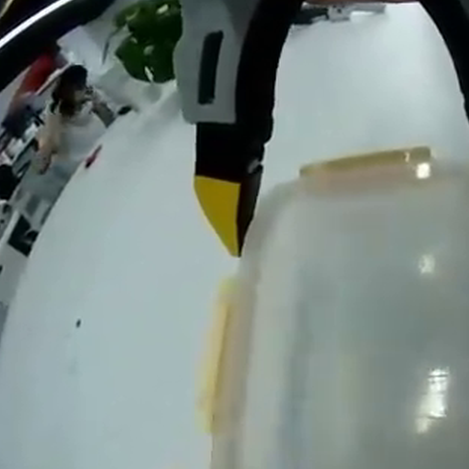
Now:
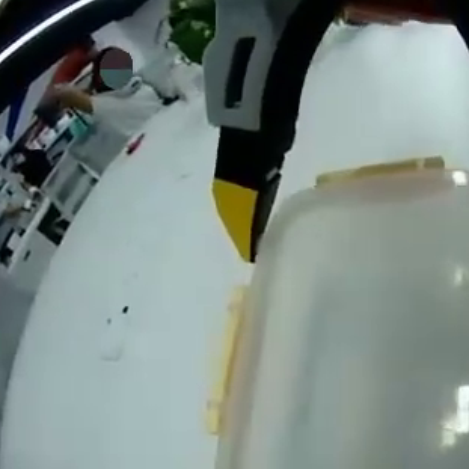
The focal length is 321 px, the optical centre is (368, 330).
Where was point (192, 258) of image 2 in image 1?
[128, 275]
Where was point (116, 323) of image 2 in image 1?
[72, 338]
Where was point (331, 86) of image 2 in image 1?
hidden
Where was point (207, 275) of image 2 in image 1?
[138, 291]
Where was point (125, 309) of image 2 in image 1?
[79, 325]
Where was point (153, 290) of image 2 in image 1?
[98, 306]
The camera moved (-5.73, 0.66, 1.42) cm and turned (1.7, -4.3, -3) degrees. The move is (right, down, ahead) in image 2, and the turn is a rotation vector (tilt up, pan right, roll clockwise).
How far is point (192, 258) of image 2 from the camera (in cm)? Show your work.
Match in image 1: (128, 275)
Lens distortion: too large to triangulate
Estimated depth: about 25.7 cm
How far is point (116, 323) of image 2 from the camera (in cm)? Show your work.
Match in image 1: (72, 338)
Lens distortion: too large to triangulate
Estimated depth: about 26.0 cm
